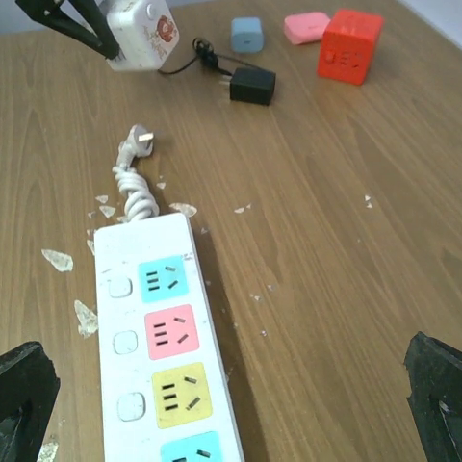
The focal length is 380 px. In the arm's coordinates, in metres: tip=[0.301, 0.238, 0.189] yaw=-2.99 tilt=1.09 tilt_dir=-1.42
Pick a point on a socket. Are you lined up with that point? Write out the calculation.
Socket: at (181, 389)
Spot straight below the gripper: (228, 443)
Error right in the picture: about -0.030 m
Error up in the picture: about 0.030 m
Picture right, in the arm's axes = (cos(yaw), sin(yaw)) = (cos(-2.99), sin(-2.99)) = (-0.989, -0.151)
Picture up, in the arm's axes = (-sin(yaw), cos(yaw)) = (0.151, -0.989)
Move = error right * picture right + error up * picture up = -0.030 * (-0.989, -0.151) + 0.030 * (0.151, -0.989) = (0.034, -0.025) m
Goal = tip + move = (0.301, 0.238) + (0.034, -0.025) = (0.335, 0.213) m
Distance to move = sqrt(0.034^2 + (-0.025)^2) = 0.042 m
Lined up (within 0.02 m)? 0.042 >= 0.02, so no
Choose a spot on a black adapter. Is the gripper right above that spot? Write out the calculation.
Black adapter: at (251, 84)
Spot straight below the gripper: (228, 443)
Error right in the picture: about 0.026 m
Error up in the picture: about 0.363 m
Picture right, in the arm's axes = (cos(yaw), sin(yaw)) = (cos(-2.99), sin(-2.99)) = (-0.989, -0.151)
Picture up, in the arm's axes = (-sin(yaw), cos(yaw)) = (0.151, -0.989)
Move = error right * picture right + error up * picture up = 0.026 * (-0.989, -0.151) + 0.363 * (0.151, -0.989) = (0.029, -0.363) m
Goal = tip + move = (0.301, 0.238) + (0.029, -0.363) = (0.330, -0.125) m
Distance to move = sqrt(0.029^2 + (-0.363)^2) = 0.364 m
Lined up (within 0.02 m)? 0.364 >= 0.02, so no
